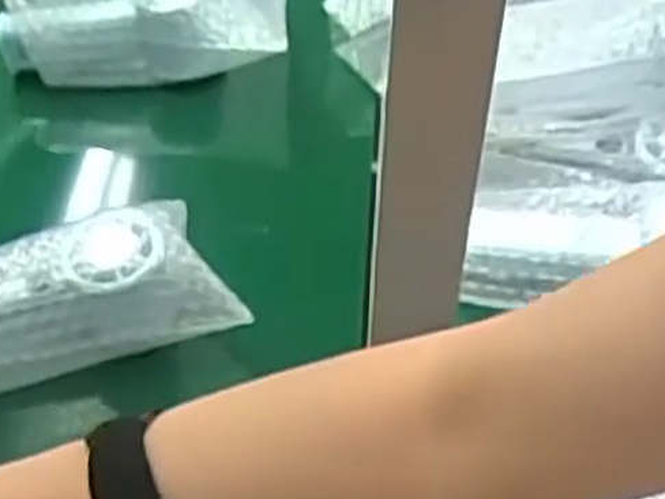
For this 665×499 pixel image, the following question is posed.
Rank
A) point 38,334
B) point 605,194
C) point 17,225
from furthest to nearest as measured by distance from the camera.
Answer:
point 17,225 > point 605,194 > point 38,334

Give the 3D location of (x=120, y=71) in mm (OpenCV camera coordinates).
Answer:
(-147, -123, 725)

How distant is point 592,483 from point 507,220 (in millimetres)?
313

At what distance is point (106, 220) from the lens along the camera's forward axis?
56.4 centimetres

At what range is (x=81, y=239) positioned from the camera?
1.802 ft

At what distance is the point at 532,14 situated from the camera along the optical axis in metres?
0.629

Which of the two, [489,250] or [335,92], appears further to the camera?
[335,92]

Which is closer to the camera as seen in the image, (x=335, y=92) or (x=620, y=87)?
(x=620, y=87)

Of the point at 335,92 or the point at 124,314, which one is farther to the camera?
the point at 335,92

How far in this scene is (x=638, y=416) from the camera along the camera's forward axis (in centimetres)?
27.5

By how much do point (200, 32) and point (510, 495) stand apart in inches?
17.81

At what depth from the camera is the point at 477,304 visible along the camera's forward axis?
1.938 feet

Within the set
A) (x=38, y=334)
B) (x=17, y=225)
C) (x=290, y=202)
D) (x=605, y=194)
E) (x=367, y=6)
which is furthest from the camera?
(x=17, y=225)

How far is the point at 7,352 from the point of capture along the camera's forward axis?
0.525 m

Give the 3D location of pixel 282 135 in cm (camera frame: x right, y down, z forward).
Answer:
(-3.7, -8.3, 77.6)

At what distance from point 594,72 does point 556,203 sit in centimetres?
7.6

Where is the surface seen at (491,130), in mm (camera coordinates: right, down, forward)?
(90, -67, 613)

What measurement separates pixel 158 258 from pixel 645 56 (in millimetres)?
288

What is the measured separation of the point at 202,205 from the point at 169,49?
0.142m

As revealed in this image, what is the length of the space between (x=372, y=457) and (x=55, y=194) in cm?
84.2

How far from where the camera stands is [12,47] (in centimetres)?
71.4

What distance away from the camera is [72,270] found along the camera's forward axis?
21.11 inches

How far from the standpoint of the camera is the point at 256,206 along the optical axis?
31.59 inches
